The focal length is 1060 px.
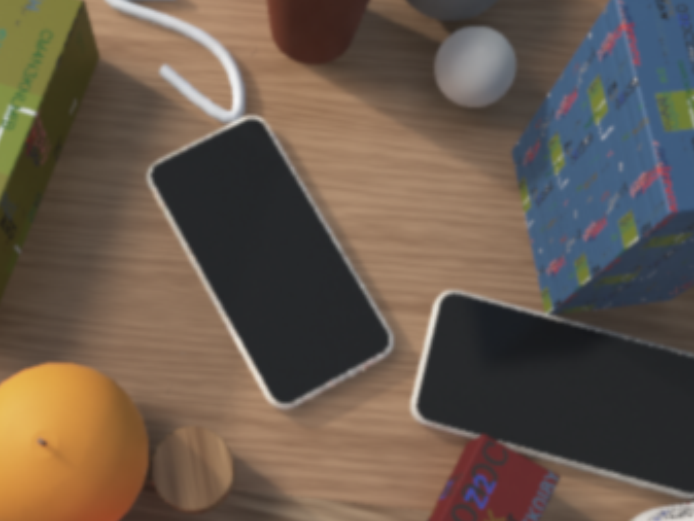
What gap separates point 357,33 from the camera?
0.603m

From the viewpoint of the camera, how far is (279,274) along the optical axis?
55.1 cm

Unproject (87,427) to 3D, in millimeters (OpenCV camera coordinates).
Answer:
(-113, 73, 455)

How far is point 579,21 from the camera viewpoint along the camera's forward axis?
61.8 cm

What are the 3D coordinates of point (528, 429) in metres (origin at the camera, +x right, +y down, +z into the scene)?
(0.090, 0.084, 0.541)

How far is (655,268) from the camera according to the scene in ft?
1.627

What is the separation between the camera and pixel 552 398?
1.794 feet

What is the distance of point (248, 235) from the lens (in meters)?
0.555

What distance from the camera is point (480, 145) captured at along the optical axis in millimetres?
591

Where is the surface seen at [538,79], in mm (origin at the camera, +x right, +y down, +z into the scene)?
(106, -101, 605)

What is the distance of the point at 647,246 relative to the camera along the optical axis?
1.482 feet

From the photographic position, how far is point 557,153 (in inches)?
20.47
